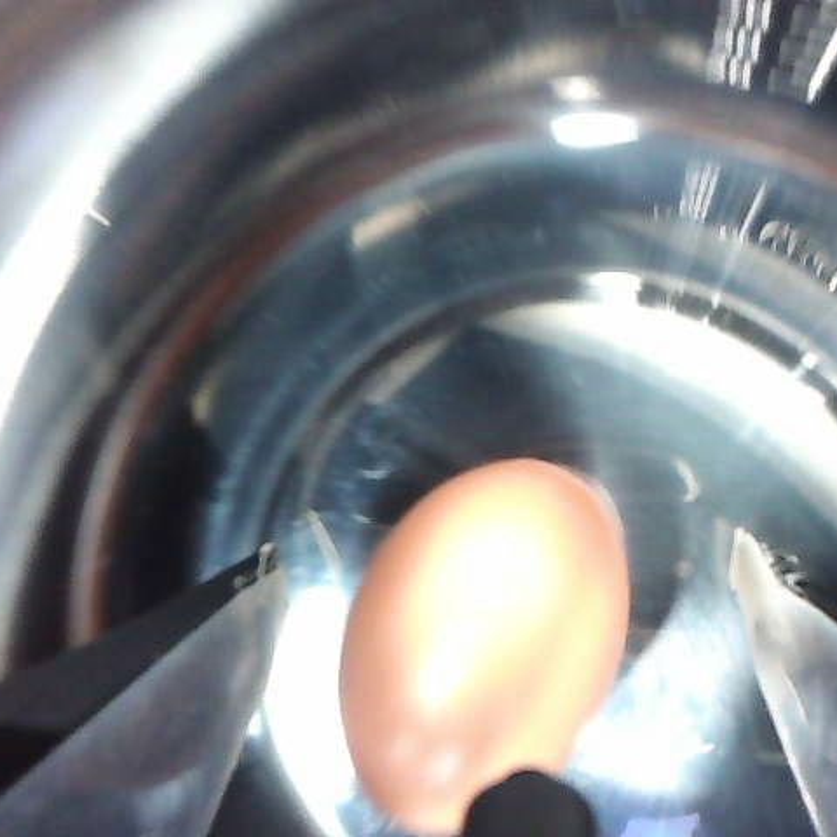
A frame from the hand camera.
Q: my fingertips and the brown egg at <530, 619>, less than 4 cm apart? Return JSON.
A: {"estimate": true}
